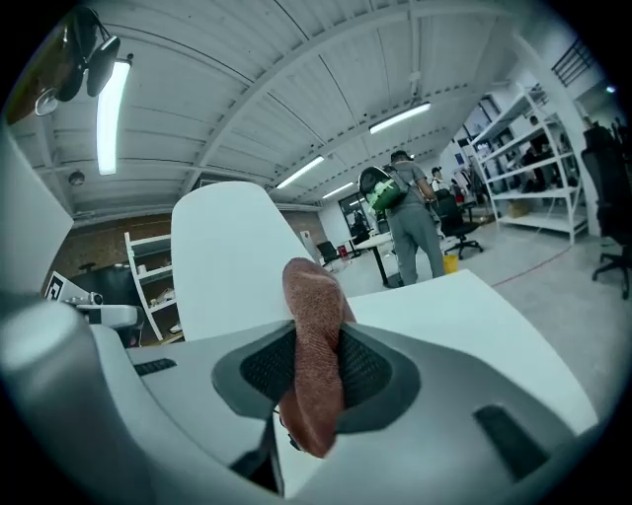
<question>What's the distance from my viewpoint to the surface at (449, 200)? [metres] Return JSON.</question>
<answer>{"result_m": 1.977}</answer>
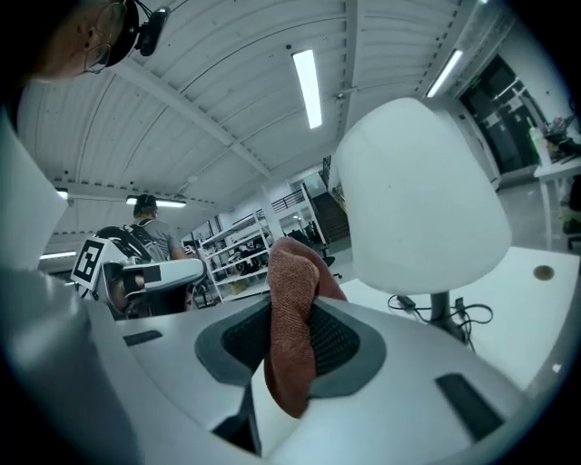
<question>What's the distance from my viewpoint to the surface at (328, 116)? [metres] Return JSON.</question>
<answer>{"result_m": 2.177}</answer>
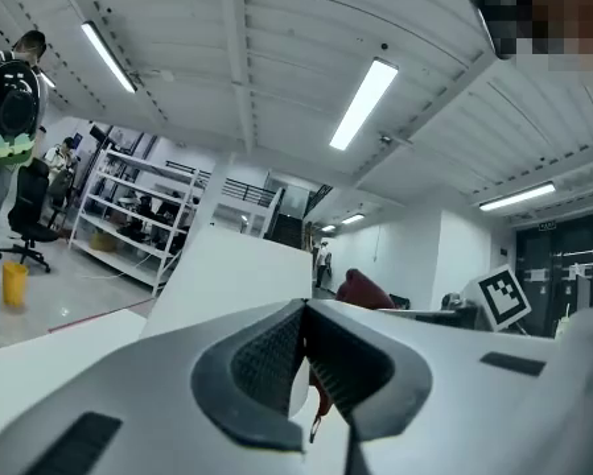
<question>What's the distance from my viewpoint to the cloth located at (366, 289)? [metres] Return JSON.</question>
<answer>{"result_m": 0.230}</answer>
